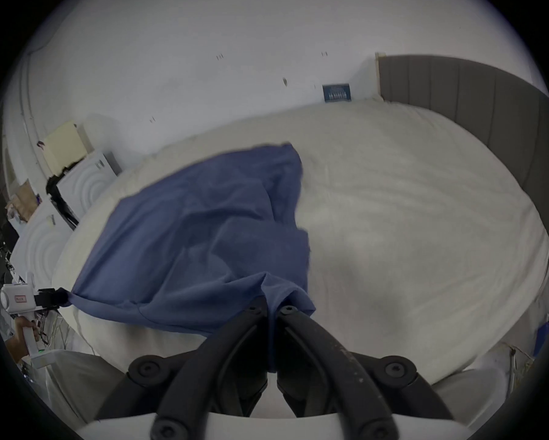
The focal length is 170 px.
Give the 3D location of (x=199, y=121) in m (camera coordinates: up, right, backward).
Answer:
(0.683, -0.520, -1.001)

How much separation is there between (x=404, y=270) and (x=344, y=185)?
165 millimetres

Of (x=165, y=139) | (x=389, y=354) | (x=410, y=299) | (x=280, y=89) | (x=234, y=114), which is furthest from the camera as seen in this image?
(x=165, y=139)

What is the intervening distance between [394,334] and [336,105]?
0.98m

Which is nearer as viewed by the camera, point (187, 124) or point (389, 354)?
point (389, 354)

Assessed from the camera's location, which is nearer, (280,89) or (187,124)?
(280,89)

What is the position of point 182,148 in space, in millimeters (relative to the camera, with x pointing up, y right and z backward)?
(376, -484, -781)

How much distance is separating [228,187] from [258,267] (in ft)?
0.52

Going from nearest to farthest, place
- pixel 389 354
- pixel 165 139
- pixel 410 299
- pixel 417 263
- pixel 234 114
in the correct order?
pixel 389 354 → pixel 410 299 → pixel 417 263 → pixel 234 114 → pixel 165 139

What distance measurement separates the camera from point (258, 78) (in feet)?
2.72

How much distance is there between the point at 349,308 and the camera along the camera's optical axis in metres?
0.14

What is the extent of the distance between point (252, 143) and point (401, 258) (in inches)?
19.41

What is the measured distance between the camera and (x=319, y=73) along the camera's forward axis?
78.9cm

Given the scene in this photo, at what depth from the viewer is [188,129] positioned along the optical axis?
3.412 ft

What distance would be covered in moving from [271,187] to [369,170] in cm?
18.3

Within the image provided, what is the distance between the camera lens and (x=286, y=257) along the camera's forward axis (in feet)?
0.59

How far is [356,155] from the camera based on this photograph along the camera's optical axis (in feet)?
1.05

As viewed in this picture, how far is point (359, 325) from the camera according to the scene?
0.426 ft

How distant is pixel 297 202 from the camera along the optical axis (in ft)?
0.88

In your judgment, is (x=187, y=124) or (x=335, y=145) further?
(x=187, y=124)

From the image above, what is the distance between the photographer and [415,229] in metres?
0.18

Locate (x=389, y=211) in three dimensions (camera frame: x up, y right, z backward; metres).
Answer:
(0.013, 0.162, -0.210)

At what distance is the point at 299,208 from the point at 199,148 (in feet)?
1.98
